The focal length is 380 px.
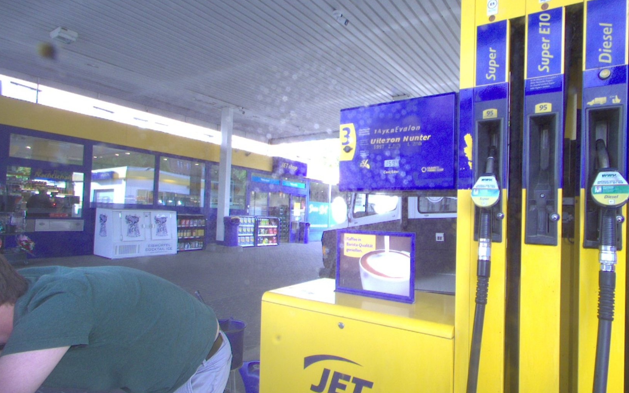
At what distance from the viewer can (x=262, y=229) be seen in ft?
47.9

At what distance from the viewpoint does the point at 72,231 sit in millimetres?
9752

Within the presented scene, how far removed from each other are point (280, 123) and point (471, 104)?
13498 mm

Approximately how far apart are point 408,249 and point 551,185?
477 cm

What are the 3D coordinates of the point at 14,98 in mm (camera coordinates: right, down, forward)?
(-6649, -2087, 8733)

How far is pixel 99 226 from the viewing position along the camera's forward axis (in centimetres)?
1000

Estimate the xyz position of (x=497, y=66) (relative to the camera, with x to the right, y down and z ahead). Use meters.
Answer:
(0.66, -0.45, 1.34)

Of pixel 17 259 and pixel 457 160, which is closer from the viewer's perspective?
pixel 457 160

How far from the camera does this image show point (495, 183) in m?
1.10

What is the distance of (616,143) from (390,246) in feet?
15.0

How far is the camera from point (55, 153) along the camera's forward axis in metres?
12.7

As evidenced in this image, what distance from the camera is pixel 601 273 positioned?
4067 millimetres

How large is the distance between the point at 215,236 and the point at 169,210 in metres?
2.17

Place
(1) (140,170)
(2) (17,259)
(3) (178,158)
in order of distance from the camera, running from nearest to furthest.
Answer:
(2) (17,259) → (3) (178,158) → (1) (140,170)

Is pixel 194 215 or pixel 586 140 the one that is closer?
pixel 586 140

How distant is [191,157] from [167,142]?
1.03 metres

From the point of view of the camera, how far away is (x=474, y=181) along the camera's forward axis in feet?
3.74

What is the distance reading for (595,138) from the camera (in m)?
1.21

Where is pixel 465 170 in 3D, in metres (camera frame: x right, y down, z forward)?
(0.47, -0.08, 1.15)

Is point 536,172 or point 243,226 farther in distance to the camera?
point 243,226

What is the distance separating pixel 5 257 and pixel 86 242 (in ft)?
7.66

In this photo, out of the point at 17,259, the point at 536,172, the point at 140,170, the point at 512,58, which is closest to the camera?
the point at 512,58

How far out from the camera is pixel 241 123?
14944mm
